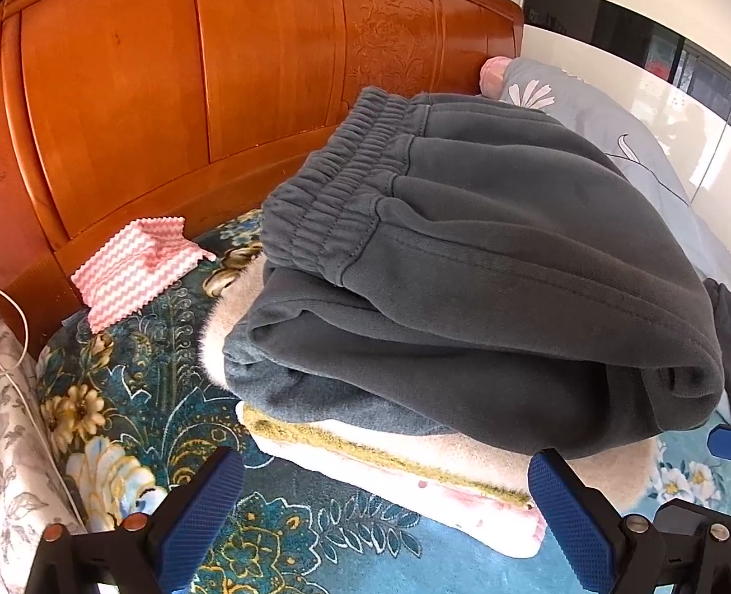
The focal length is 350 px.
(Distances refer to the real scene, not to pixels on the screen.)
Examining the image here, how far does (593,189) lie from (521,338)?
0.301ft

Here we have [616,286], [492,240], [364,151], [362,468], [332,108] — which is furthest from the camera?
[332,108]

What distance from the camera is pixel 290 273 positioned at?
0.158 metres

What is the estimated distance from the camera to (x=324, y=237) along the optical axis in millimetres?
139

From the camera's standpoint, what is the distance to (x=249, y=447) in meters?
0.307

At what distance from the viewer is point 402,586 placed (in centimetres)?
21.6

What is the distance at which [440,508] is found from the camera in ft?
0.783

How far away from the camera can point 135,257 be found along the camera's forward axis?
1.407ft

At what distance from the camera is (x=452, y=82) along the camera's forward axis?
819 mm

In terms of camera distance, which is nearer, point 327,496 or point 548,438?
point 548,438

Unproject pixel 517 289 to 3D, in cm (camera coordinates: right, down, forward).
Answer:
(5.2, -0.4, 11.0)

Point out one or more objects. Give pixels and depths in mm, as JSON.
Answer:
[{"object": "pink zigzag cloth", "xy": [137, 273], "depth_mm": 422}, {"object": "orange wooden headboard", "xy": [182, 83], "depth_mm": 362}]

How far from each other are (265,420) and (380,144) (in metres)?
0.192

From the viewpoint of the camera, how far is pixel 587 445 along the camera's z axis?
11.7 centimetres

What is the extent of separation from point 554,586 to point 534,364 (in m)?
0.277

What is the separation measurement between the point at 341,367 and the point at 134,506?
0.290 m

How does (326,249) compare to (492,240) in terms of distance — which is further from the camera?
(326,249)

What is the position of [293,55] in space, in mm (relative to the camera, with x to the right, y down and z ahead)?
(-122, -406, 461)
